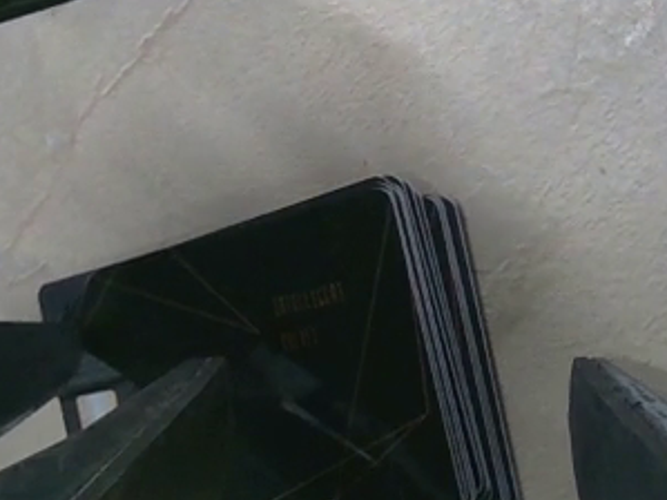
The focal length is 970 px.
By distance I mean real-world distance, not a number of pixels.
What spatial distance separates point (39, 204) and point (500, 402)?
11.4 cm

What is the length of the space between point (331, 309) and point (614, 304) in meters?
0.047

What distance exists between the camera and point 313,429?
0.550 ft

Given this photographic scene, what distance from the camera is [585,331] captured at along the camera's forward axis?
0.151 m

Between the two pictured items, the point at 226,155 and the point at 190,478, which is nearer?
the point at 190,478

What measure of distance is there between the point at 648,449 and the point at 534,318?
0.056 metres

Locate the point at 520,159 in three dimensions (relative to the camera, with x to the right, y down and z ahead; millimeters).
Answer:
(30, -15, 154)

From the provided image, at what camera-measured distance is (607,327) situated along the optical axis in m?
0.149

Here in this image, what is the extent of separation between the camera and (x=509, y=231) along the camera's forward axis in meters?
0.157

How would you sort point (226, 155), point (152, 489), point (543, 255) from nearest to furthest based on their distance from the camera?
point (152, 489)
point (543, 255)
point (226, 155)

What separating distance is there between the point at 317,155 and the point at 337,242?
0.068 ft

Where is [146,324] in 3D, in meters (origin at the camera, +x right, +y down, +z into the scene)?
(-0.035, 0.014, 0.186)

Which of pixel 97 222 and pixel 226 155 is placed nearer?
pixel 226 155

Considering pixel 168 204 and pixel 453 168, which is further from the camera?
pixel 168 204

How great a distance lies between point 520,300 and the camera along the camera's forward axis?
15.6cm

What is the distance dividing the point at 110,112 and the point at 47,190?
25 millimetres

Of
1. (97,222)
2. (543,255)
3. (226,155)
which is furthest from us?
(97,222)

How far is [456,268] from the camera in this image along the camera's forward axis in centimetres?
15.8

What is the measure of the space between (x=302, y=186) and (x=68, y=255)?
0.064 meters

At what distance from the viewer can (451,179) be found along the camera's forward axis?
16.1 cm

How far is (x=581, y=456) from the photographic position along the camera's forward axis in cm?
13.8

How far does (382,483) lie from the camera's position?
16.1 centimetres

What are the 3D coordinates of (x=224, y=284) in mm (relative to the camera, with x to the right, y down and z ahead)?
(-19, 6, 175)
